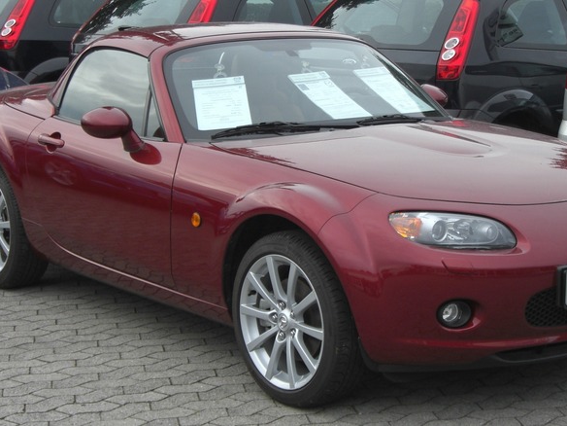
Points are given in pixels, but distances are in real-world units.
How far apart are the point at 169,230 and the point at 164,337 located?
2.55ft

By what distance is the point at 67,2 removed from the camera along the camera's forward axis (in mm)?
11599

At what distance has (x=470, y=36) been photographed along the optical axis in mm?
7903

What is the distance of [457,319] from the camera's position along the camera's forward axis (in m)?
4.30

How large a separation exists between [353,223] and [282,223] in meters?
0.49

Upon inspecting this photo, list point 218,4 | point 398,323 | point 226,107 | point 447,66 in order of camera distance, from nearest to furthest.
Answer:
point 398,323 < point 226,107 < point 447,66 < point 218,4

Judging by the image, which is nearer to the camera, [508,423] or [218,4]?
[508,423]

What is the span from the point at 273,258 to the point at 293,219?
230 mm

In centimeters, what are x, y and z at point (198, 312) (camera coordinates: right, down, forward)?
(-38, 44, 525)

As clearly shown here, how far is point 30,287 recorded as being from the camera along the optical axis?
6810 millimetres

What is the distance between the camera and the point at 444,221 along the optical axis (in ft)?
14.2

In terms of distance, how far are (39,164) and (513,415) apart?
286 cm

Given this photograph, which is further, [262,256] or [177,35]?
[177,35]

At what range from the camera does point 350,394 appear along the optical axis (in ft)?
15.6

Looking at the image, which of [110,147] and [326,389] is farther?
[110,147]

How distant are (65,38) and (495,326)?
778 cm

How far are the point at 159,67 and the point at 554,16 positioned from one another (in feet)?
13.3

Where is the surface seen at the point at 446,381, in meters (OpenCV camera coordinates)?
(0.69, 0.71, 4.96)

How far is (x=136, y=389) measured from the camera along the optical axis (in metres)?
4.99

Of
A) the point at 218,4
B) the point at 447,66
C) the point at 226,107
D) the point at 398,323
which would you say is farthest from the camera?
the point at 218,4

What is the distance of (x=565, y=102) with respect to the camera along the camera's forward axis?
7393 mm

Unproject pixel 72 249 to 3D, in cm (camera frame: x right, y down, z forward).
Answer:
(-107, 19, 602)

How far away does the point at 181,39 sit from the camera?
19.0 ft
